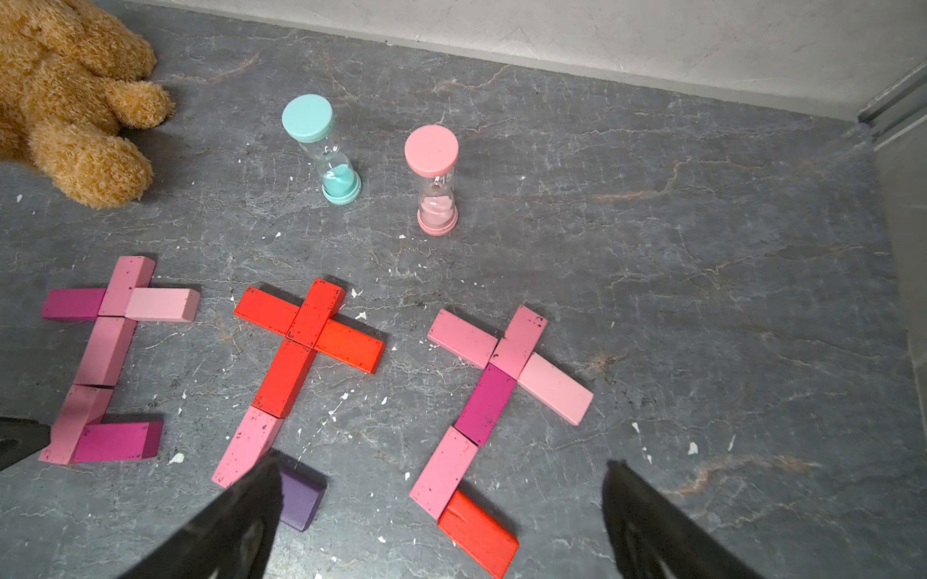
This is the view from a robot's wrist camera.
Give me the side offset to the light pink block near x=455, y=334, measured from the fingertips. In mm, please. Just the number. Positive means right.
6
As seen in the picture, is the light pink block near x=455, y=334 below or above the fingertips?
Above
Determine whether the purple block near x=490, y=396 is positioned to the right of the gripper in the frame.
Yep
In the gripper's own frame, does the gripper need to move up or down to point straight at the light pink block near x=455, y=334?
down
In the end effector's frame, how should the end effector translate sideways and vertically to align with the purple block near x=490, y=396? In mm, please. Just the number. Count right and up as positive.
[36, -115]
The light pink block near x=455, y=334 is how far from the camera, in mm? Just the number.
299
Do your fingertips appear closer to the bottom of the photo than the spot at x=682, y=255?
Yep
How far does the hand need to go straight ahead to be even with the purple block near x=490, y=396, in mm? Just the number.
150
